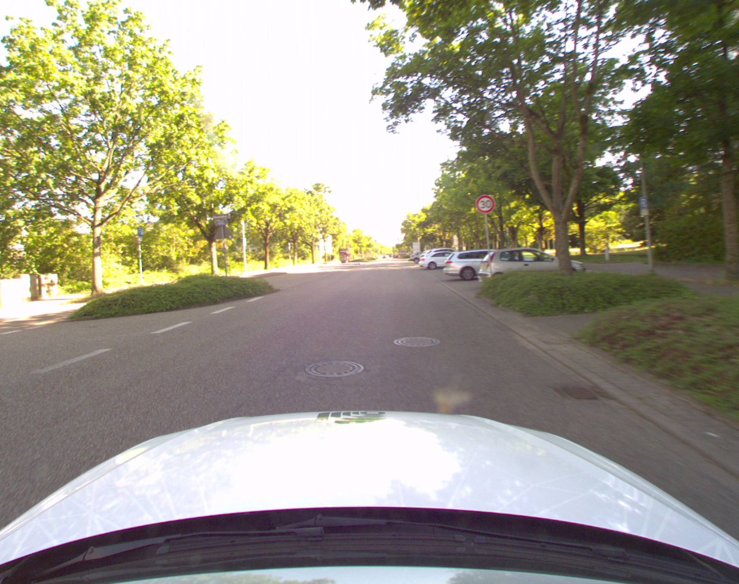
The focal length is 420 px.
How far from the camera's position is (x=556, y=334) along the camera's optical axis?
23.9 feet

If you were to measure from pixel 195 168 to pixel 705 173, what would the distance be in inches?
857

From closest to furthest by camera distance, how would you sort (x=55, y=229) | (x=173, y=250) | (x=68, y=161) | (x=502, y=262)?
(x=502, y=262) → (x=68, y=161) → (x=55, y=229) → (x=173, y=250)

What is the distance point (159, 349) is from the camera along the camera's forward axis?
23.7 feet

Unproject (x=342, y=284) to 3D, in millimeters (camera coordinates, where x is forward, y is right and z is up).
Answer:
(21291, -1469, 437)

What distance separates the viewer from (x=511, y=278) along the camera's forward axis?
11512mm

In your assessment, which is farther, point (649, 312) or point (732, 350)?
point (649, 312)

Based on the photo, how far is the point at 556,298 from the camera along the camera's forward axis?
9589 millimetres

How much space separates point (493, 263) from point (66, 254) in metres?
18.4

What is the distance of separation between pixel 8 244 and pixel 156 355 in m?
15.0

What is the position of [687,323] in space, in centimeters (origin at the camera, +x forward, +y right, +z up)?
(494, 351, -32)

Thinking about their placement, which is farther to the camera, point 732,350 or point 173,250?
point 173,250

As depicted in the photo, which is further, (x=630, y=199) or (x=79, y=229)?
(x=630, y=199)

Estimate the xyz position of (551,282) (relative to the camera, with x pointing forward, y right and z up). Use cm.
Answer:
(1008, 419, 27)

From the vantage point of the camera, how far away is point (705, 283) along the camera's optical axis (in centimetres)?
1213

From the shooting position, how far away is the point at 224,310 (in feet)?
41.4

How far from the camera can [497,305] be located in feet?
37.2

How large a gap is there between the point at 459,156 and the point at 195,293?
34.3 ft

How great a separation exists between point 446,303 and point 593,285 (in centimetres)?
389

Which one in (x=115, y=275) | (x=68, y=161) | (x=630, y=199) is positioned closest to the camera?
(x=68, y=161)

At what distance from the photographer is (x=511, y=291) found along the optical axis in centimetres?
1060

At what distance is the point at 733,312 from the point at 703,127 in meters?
9.52

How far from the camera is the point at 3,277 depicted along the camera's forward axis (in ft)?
52.8
